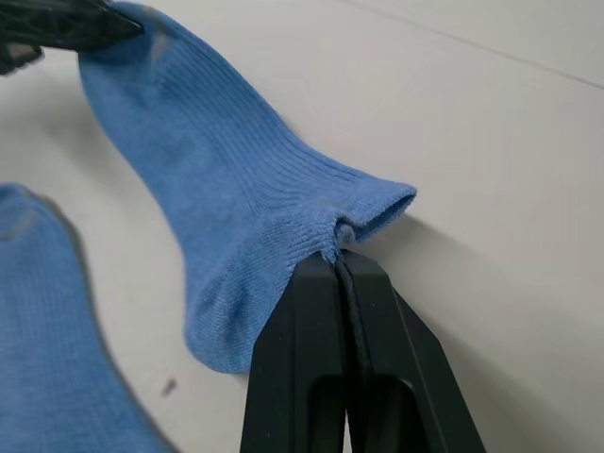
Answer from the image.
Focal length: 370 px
**Camera distance of the point at (120, 25) in centimeters? Just the number.**
18.8

**I'm wondering how far the point at (120, 25) is from the point at (367, 419). Answer in centimeters. Just the number.**
21.4

**Which sits further from the lens, the point at (360, 260) or the point at (211, 326)?**
point at (211, 326)

